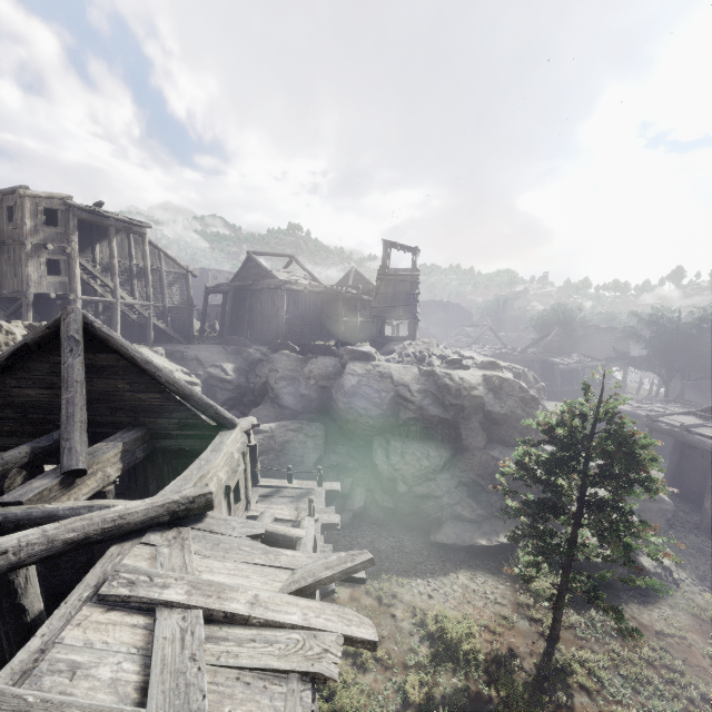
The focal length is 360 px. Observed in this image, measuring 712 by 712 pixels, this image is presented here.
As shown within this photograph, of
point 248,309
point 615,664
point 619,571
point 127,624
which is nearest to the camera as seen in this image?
point 127,624

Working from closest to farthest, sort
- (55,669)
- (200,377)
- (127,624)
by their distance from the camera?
1. (55,669)
2. (127,624)
3. (200,377)

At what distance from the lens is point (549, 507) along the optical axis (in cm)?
976

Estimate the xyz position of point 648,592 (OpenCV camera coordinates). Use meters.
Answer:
(10.69, 8.65, 13.03)

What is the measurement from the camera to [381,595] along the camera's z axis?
11.8 meters

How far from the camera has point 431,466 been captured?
16.4 meters

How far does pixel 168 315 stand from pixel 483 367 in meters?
23.0

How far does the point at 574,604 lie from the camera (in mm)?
12188

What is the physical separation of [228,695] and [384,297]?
89.0ft

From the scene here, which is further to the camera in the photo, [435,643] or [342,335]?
[342,335]

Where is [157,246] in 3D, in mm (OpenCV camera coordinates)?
(-15715, -8672, 28172)

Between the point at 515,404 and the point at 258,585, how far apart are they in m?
16.3

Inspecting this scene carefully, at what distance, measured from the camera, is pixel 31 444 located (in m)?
8.26

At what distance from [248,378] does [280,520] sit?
16.9 m

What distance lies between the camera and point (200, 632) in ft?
12.6

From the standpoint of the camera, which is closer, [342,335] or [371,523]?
[371,523]

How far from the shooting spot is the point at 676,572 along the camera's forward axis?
14375 millimetres

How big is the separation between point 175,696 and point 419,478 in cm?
1372

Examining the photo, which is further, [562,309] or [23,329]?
[562,309]

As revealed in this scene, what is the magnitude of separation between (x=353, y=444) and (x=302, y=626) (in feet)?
50.7

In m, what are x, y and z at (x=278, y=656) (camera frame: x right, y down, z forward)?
(-0.83, 3.24, 3.83)

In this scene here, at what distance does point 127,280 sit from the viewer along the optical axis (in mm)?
26438

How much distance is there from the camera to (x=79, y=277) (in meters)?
21.7
